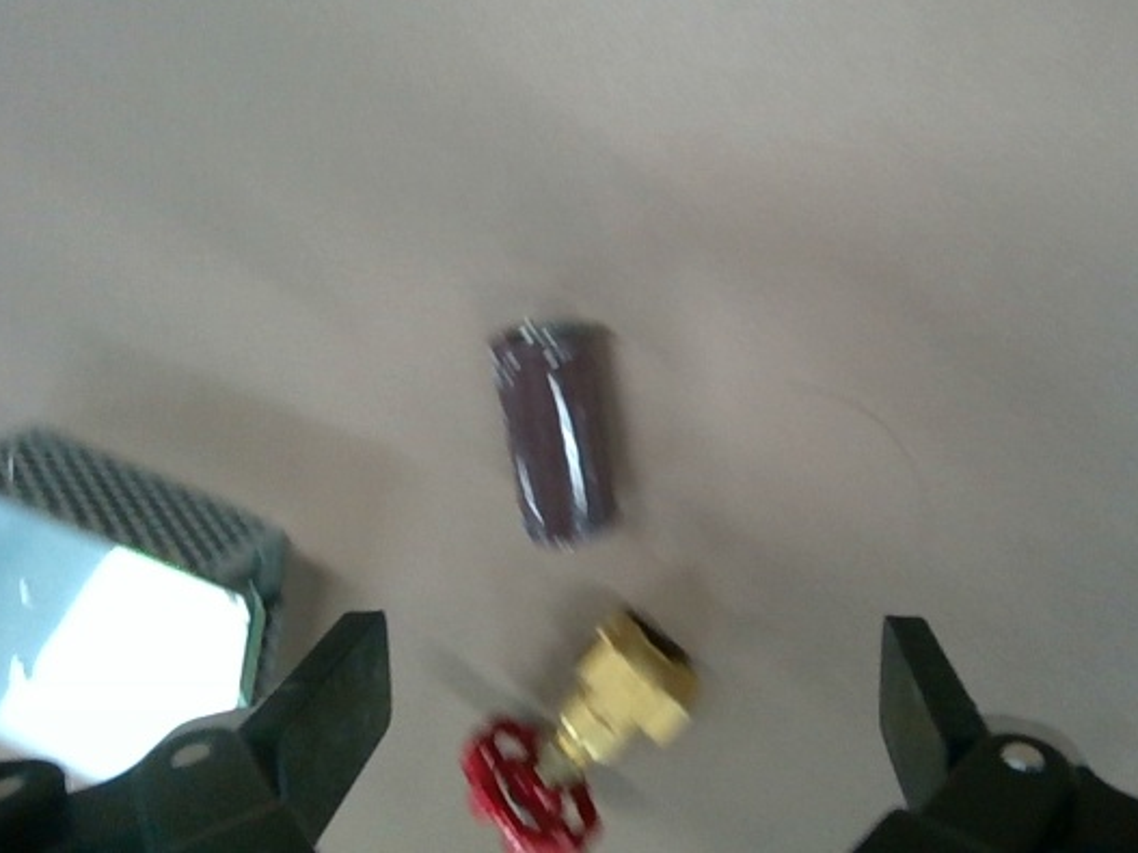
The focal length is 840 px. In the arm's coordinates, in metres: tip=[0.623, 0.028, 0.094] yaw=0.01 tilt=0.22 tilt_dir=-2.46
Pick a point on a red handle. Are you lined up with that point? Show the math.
Red handle: at (543, 819)
Where the gripper would land: (709, 473)
Gap right in the image ≈ -0.050 m
Gap up in the image ≈ -0.107 m
Image right, in the arm's axes = (cos(yaw), sin(yaw)) = (cos(0.01), sin(0.01)) = (1.000, 0.010)
Image up, in the arm's axes = (-sin(yaw), cos(yaw)) = (-0.010, 1.000)
Move = gap right · image right + gap up · image up = -0.050 · (1.000, 0.010) + (-0.107) · (-0.010, 1.000) = (-0.049, -0.107) m
Goal = tip + move = (0.623, 0.028) + (-0.049, -0.107) = (0.574, -0.079) m
Length of the move = √((-0.049)² + (-0.107)²) = 0.118 m
Lined up (within 0.02 m)? 0.118 ≥ 0.02, so no
